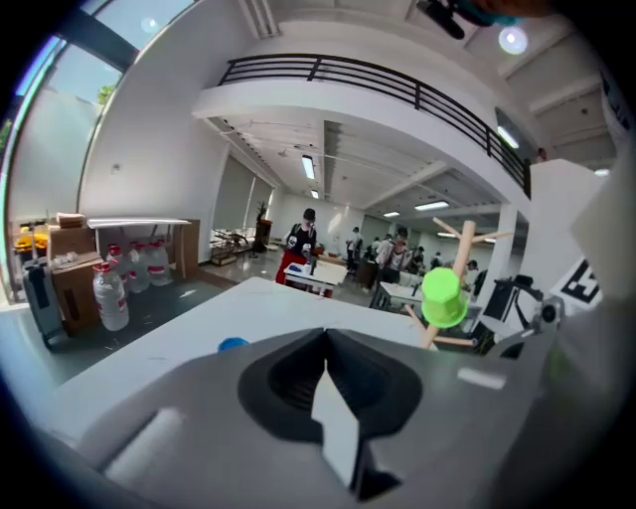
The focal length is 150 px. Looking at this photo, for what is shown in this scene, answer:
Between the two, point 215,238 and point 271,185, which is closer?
point 215,238

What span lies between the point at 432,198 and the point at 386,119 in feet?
9.579

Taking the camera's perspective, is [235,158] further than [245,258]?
No

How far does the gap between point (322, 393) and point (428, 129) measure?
2482 millimetres

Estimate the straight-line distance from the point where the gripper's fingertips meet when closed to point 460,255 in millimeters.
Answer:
247

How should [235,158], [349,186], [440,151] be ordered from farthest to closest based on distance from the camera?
[349,186] → [235,158] → [440,151]

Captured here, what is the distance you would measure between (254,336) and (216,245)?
367.9 centimetres

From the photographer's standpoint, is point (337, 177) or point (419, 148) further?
point (337, 177)

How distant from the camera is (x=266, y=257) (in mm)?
4590

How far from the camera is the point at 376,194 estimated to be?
4.426 meters

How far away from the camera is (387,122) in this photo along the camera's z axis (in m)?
1.325

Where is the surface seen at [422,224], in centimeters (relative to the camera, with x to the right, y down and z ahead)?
(343.1, -103.0, 455.4)

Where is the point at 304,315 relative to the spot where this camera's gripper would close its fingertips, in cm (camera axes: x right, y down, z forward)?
(-6.4, 13.4, 32.4)

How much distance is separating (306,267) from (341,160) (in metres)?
2.671

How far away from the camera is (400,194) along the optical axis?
12.690 feet

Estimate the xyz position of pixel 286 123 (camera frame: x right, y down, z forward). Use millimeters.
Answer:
(-612, -2196, 2013)

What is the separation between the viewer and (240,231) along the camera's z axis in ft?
14.293

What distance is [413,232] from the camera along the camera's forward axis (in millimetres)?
4864

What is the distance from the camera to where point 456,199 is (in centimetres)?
281.8

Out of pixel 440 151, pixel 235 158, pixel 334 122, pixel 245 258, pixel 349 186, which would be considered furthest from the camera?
pixel 349 186

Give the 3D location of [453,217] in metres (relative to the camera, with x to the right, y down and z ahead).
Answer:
(3.975, -1.124, 3.643)

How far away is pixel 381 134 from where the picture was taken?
153.3 centimetres

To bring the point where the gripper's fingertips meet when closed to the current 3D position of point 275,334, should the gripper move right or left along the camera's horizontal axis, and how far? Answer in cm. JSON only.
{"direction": "left", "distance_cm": 12.1}

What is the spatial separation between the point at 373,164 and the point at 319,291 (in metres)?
2.772

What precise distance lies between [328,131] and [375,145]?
81.7 centimetres

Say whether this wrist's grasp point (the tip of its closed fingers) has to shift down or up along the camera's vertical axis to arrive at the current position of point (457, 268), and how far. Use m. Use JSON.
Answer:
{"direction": "up", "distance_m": 0.028}

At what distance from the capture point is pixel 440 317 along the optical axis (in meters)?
0.178
